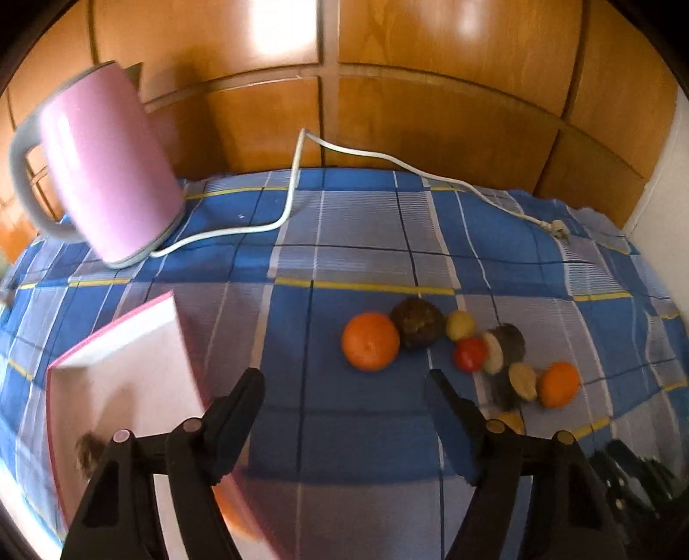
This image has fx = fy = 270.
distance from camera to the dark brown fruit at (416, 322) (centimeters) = 19
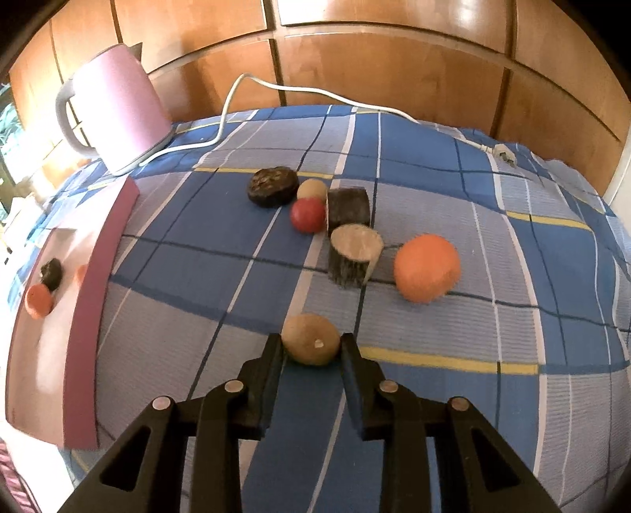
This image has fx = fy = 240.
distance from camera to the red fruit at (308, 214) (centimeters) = 16
